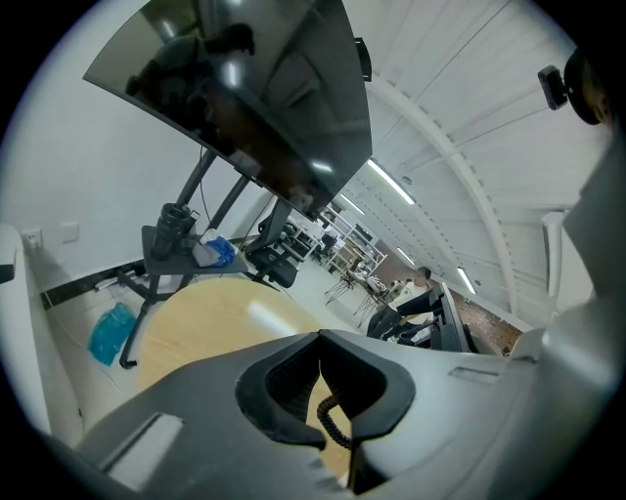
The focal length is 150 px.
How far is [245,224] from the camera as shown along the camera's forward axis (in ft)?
5.595

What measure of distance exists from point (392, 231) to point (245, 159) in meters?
4.582

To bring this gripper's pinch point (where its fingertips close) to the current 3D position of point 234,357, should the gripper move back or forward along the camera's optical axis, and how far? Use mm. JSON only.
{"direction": "back", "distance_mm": 48}

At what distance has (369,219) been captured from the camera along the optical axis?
3.840 metres

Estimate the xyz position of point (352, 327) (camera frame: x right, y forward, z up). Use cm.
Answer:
(62.6, 227.3, -129.3)

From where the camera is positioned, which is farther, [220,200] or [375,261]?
[375,261]

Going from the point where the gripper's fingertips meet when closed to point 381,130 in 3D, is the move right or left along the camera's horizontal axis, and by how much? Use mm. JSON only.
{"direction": "right", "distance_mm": 985}

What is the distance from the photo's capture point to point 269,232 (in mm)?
1193

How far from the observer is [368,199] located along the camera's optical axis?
13.256ft

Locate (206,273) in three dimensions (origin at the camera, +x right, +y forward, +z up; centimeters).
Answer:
(-40.3, 47.4, -8.6)

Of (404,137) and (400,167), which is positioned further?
(400,167)

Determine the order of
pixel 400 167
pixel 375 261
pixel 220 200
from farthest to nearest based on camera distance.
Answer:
pixel 375 261
pixel 400 167
pixel 220 200

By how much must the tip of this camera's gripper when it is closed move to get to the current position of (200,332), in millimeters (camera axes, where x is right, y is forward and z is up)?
(-226, 107, -102)

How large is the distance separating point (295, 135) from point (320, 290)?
252.0 centimetres

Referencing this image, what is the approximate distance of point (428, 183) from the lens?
6.363ft

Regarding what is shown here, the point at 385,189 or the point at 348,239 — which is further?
the point at 348,239

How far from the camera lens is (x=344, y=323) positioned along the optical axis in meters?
2.221

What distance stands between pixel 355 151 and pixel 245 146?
0.633 meters

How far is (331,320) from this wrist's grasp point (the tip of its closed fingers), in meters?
2.189

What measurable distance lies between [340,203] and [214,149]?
12.713 feet

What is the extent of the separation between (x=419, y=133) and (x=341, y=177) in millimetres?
1599

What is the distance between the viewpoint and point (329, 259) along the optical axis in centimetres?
395.8

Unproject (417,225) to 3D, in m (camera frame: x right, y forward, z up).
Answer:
(2.606, 3.317, 0.660)

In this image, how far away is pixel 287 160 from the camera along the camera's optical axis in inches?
20.57

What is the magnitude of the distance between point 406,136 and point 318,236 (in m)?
2.111

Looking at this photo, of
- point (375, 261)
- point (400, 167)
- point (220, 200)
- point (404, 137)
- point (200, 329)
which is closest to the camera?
point (200, 329)

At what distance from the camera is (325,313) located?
2.113 meters
